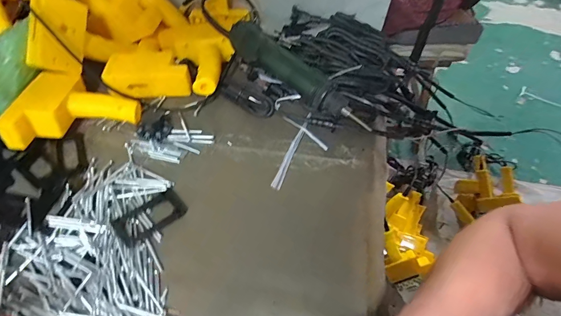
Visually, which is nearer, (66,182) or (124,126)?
(66,182)

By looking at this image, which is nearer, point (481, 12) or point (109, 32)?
point (109, 32)

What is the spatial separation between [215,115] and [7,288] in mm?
322

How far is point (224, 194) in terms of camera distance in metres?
0.391

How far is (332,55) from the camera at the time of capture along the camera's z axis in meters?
0.526

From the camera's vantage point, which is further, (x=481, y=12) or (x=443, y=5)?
(x=481, y=12)

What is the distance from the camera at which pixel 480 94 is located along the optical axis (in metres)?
1.583

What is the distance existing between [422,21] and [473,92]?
0.772 metres

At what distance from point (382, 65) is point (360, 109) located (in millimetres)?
104

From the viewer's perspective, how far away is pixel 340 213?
15.31 inches

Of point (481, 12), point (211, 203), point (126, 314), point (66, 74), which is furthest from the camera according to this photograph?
point (481, 12)

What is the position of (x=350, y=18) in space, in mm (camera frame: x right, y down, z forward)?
(105, -215, 525)

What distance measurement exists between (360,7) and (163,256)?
0.456 meters

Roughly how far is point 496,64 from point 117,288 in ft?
6.281

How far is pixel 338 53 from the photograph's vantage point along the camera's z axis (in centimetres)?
52.9

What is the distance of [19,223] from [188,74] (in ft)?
0.958

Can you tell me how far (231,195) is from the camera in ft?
1.282

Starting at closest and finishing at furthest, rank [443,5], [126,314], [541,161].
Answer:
1. [126,314]
2. [443,5]
3. [541,161]

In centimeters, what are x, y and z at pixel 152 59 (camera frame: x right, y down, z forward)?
(-19.7, -15.1, 48.9)

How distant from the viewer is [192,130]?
456 mm

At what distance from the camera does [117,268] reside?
32.5 centimetres

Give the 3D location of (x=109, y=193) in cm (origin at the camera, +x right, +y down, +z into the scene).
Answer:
(-21.1, 4.4, 38.3)

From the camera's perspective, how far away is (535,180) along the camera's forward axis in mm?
1309
